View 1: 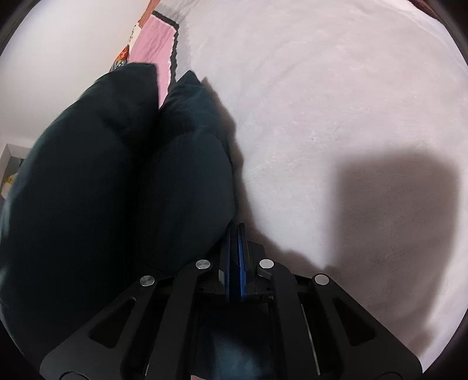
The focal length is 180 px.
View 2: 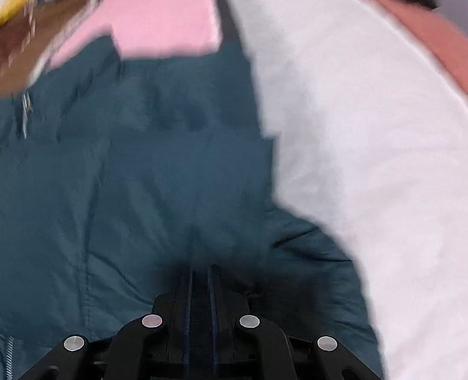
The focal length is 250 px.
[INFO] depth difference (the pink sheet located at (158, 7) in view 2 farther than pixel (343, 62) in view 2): 6.5 in
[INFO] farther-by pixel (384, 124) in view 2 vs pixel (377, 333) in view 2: 3.0 in
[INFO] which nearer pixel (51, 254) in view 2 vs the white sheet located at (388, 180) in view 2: Pixel (51, 254) in view 2
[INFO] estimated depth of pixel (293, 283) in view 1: 2.5 in
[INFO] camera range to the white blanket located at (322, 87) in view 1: 4.0 in
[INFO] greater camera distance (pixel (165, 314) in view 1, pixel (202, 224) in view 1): Pixel (202, 224) in view 1
